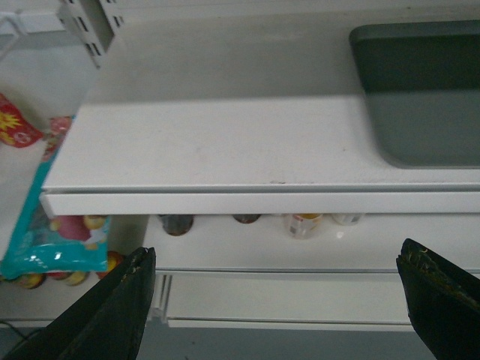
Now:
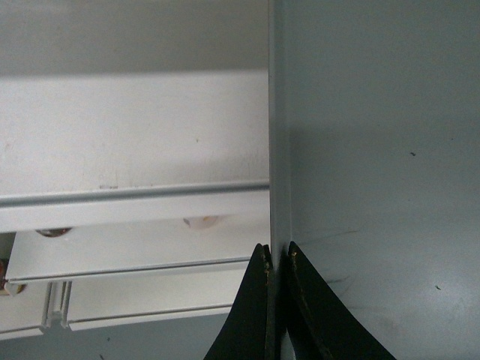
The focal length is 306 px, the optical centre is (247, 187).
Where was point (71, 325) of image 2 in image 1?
[169, 322]
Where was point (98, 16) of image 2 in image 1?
[249, 55]
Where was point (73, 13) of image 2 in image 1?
[231, 53]
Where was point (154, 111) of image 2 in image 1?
[305, 126]
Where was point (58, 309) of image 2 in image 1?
[157, 305]
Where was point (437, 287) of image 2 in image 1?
out of view
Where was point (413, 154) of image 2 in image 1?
out of view
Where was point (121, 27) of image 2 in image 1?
[268, 62]
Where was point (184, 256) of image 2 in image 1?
[287, 262]
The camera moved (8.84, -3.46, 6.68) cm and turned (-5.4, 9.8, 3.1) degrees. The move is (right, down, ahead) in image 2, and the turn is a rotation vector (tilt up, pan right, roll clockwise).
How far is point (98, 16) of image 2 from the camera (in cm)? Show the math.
In image 1: (249, 55)
Lens distortion: small
Without the rotation = (249, 55) rotated by (5.4, -9.8, -3.1) degrees = (187, 18)
Shift in x = 187 - 98 = 89 px
Pixels from centre = 187 - 247 = -60 px
Depth = (focal length * move right - pixels from centre * move ahead) / shift = (306 * 8.84 - (-60) * 6.68) / 89 = (2705.04 - (-400.8)) / 89 = 3105.84 / 89 = 34.9 cm
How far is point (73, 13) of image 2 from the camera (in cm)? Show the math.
In image 1: (231, 53)
Lens distortion: small
Without the rotation = (231, 53) rotated by (5.4, -9.8, -3.1) degrees = (167, 15)
Shift in x = 167 - 73 = 94 px
Pixels from centre = 167 - 247 = -80 px
Depth = (focal length * move right - pixels from centre * move ahead) / shift = (306 * 8.84 - (-80) * 6.68) / 94 = (2705.04 - (-534.4)) / 94 = 3239.44 / 94 = 34.5 cm
